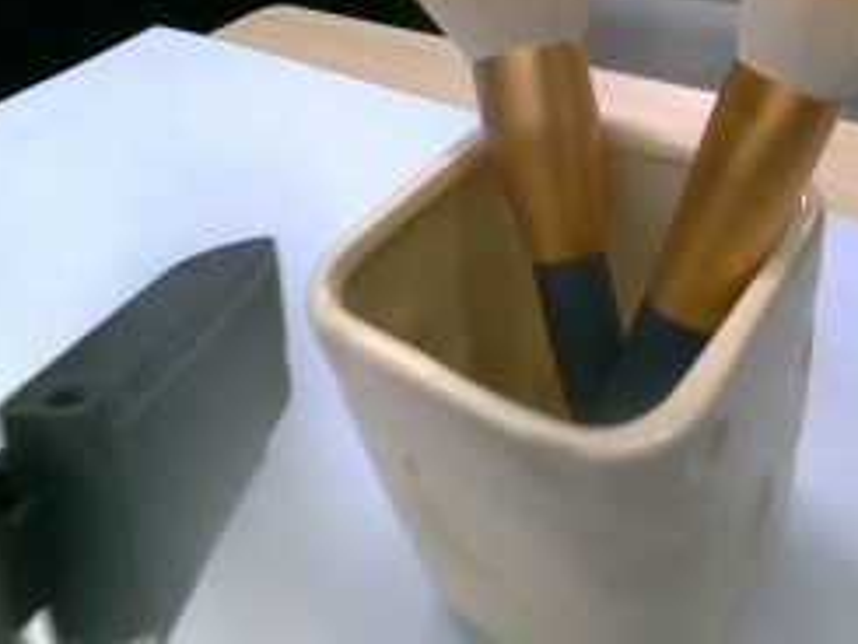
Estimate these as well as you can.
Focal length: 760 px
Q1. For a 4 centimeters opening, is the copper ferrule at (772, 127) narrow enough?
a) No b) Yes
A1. b

